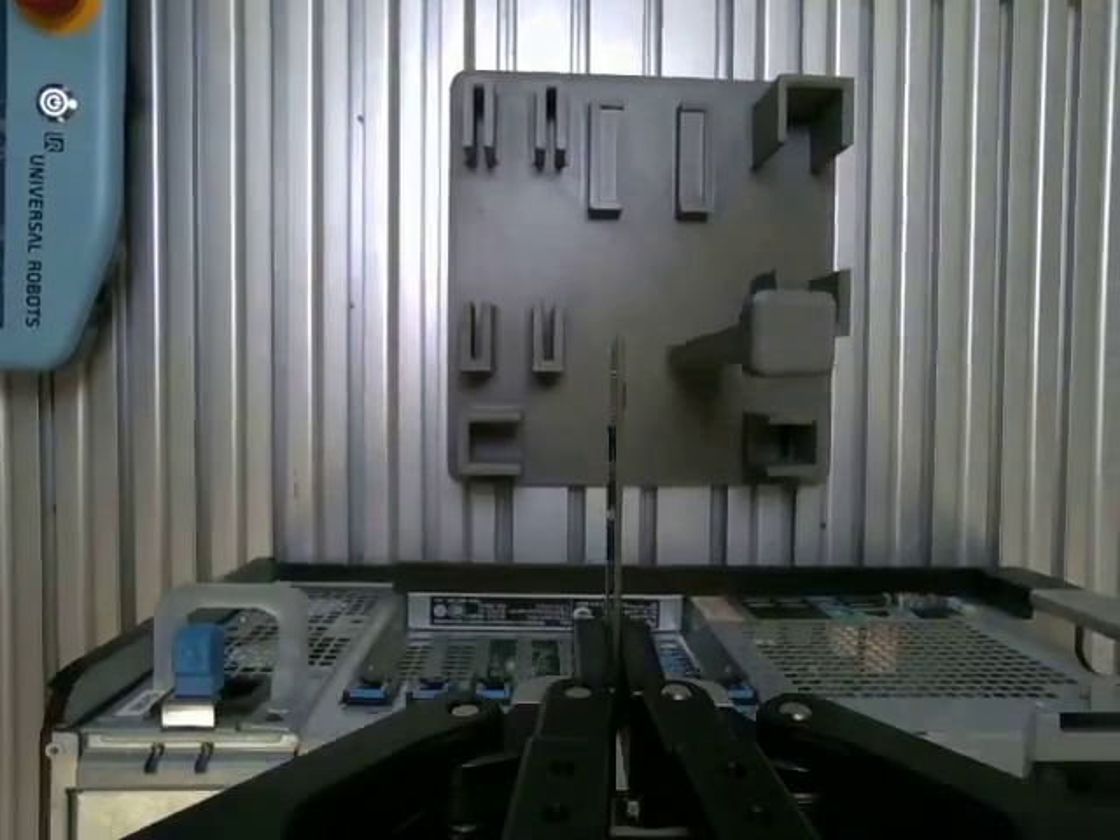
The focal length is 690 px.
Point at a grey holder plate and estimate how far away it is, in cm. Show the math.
Location: (623, 205)
Edge pixels: (647, 483), (651, 79)
Span in pixels = √((651 - 647)² + (483 - 79)²) = 404 px
True span ≈ 21.5 cm
Distance = focal length × true span / span in pixels = 690 × 21.5 / 404 = 36.7 cm
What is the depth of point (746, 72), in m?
0.37
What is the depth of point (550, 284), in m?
0.36
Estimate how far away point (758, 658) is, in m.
0.27
